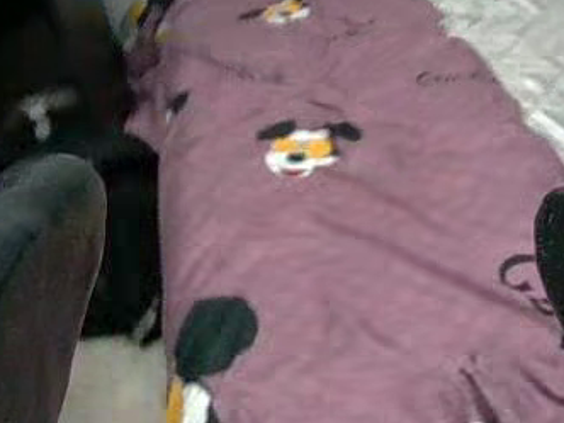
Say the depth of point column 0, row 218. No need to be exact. The camera is 8 cm from point column 0, row 218.
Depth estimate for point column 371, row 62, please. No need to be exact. 97 cm, roughly.
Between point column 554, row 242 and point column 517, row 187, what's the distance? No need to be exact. Looks like 60 cm.
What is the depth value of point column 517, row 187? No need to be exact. The camera is 67 cm from point column 517, row 187.
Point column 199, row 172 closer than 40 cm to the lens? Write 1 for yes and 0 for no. 0
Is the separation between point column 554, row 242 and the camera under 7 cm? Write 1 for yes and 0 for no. 0
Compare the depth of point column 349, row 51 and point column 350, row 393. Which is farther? Point column 349, row 51 is the farther one.
